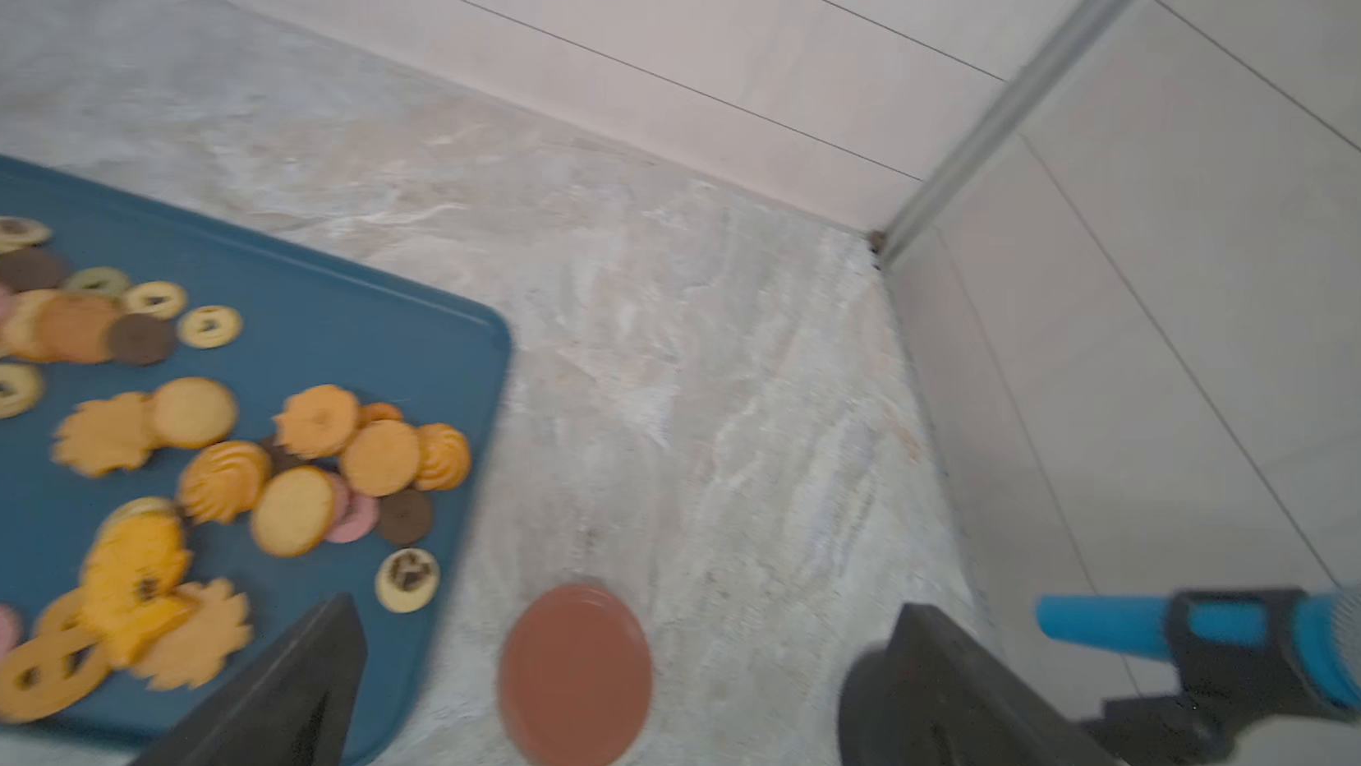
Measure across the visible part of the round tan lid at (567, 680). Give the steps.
True size: about 8.4 cm
Edge pixels: (499, 680), (651, 680)
Size in pixels = 651 - 499 = 152 px
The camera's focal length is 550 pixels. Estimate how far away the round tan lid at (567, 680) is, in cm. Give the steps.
Distance from the camera = focal length * true size / size in pixels = 550 * 8.4 / 152 = 30.4 cm
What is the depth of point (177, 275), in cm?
37.3
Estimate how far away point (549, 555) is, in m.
0.346
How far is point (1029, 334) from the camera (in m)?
0.451
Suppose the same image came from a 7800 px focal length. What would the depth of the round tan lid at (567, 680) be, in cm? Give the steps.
Distance from the camera = focal length * true size / size in pixels = 7800 * 8.4 / 152 = 431.1 cm
